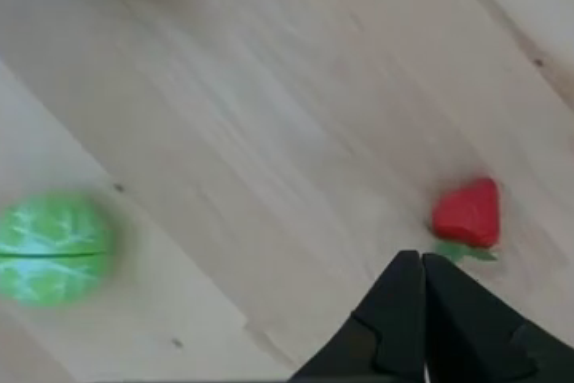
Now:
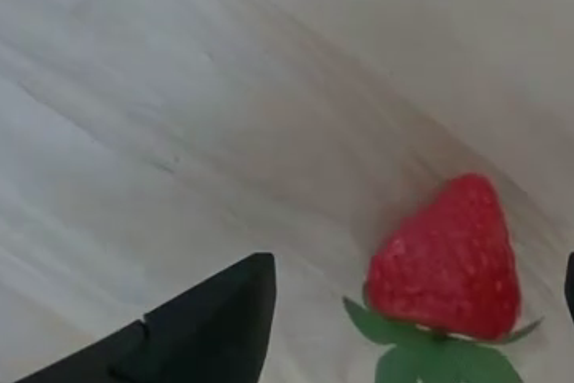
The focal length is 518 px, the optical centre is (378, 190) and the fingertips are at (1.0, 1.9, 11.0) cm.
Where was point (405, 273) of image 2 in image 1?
[452, 216]
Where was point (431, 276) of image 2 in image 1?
[464, 213]
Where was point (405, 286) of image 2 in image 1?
[452, 221]
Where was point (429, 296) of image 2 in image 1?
[462, 221]
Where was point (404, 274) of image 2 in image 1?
[452, 216]
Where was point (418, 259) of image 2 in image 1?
[459, 210]
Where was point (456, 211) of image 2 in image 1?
[478, 192]
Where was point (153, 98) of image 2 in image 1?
[354, 116]
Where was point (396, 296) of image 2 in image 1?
[448, 225]
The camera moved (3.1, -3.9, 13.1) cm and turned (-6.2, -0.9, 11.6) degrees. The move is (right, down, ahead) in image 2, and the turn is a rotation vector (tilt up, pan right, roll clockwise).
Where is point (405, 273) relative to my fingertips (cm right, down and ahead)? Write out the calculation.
Same point in image 1: (452, 216)
Lens distortion: small
Corrected for the turn = (452, 216) rotated by (6.2, 0.9, -11.6) degrees = (458, 144)
Disparity in y = 144 − 273 = -129 px
Pixels from centre = 144 − 190 = -46 px
Depth = (focal length × move down − pixels from centre × move ahead) ÷ disparity = (518 × (-3.9) − (-46) × 13.1) ÷ (-129) = (-2020.2 − (-602.6)) ÷ (-129) = -1417.6 ÷ (-129) = 11.0 cm
Right of the camera = (x − centre x) × depth ÷ focal length = (405 − 378) × 11.0 ÷ 518 = 0.6 cm
Down from the camera = (y − centre y) × depth ÷ focal length = (273 − 190) × 11.0 ÷ 518 = 1.8 cm
From the fingertips = (right, down, depth) − fingertips = (0.6, 1.8, 11.0) − (1.0, 1.9, 11.0) = (-0.4, -0.1, 0.0) cm
Between the fingers? yes
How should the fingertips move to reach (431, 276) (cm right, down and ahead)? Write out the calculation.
Same point in image 1: (464, 213)
Lens distortion: small
Corrected for the turn = (464, 213) rotated by (6.2, 0.9, -11.6) degrees = (470, 139)
Disparity in y = 139 − 276 = -137 px
Pixels from centre = 139 − 190 = -51 px
Depth = (focal length × move down − pixels from centre × move ahead) ÷ disparity = (518 × (-3.9) − (-51) × 13.1) ÷ (-137) = (-2020.2 − (-668.1)) ÷ (-137) = -1352.1 ÷ (-137) = 9.9 cm
Right of the camera = (x − centre x) × depth ÷ focal length = (431 − 378) × 9.9 ÷ 518 = 1.0 cm
Down from the camera = (y − centre y) × depth ÷ focal length = (276 − 190) × 9.9 ÷ 518 = 1.6 cm
From the fingertips = (right, down, depth) − fingertips = (1.0, 1.6, 9.9) − (1.0, 1.9, 11.0) = (0.0, -0.3, -1.1) cm
Between the fingers? yes
